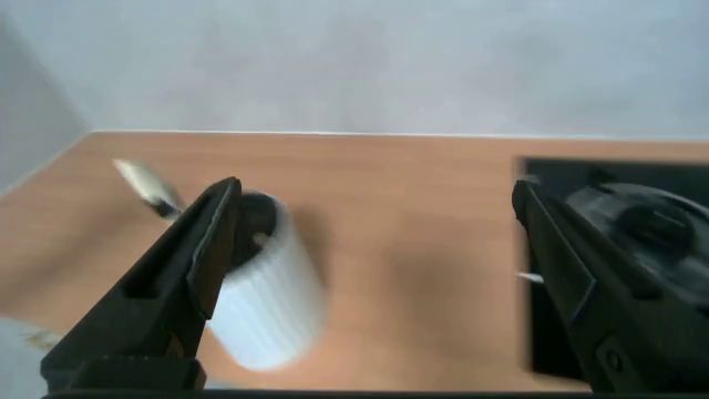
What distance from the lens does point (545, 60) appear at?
0.667m

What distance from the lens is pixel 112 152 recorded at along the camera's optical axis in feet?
3.458

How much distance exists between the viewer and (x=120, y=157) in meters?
0.989

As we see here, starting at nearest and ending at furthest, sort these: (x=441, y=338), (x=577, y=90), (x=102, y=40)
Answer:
1. (x=441, y=338)
2. (x=577, y=90)
3. (x=102, y=40)

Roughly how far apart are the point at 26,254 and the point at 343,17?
845 mm

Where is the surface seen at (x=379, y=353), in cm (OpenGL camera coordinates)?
(3.6, -21.6, -50.1)

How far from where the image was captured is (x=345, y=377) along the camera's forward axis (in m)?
0.484

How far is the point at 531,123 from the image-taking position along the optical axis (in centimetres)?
76.2

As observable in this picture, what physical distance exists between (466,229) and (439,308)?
16.2 centimetres

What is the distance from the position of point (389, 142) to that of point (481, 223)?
1.015 feet

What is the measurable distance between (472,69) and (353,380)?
1.947ft

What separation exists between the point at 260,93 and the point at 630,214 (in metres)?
0.795

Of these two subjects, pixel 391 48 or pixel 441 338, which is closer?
pixel 441 338

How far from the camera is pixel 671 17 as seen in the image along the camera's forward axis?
57.4cm

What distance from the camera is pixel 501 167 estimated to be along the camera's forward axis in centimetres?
73.1

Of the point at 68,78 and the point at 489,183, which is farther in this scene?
the point at 68,78

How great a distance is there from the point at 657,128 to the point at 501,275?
467 mm

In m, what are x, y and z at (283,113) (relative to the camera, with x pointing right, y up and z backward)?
(-0.177, 0.210, -0.919)

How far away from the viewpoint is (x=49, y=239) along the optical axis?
0.811m

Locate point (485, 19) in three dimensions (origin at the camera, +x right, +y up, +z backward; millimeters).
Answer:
(236, 315, -643)

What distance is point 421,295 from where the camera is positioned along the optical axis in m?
0.554

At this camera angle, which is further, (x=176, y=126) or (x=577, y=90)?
(x=176, y=126)

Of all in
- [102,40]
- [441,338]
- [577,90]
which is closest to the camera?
[441,338]
